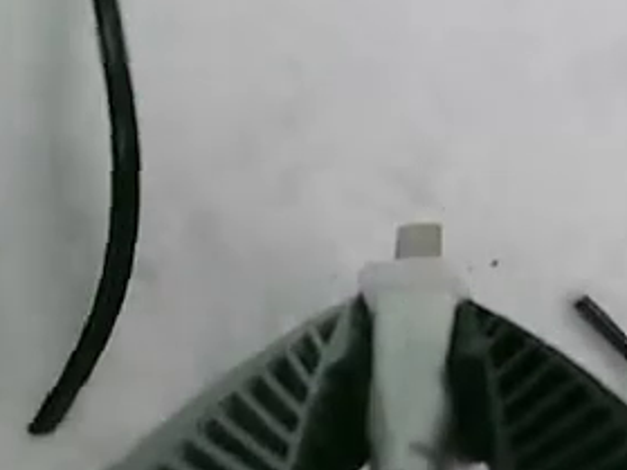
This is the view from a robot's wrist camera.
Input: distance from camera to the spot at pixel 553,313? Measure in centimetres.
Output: Close to 20.3 centimetres.
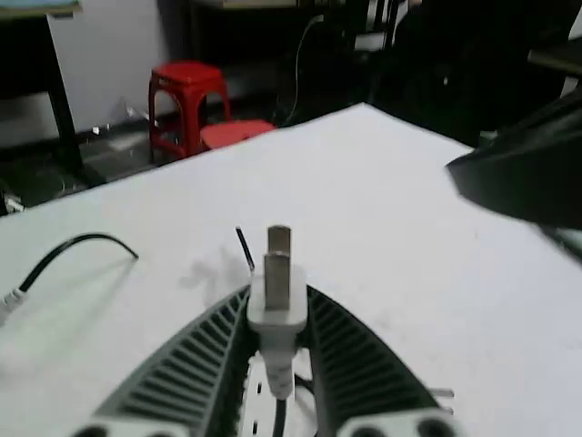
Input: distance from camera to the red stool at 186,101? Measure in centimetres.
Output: Close to 167.2 centimetres.
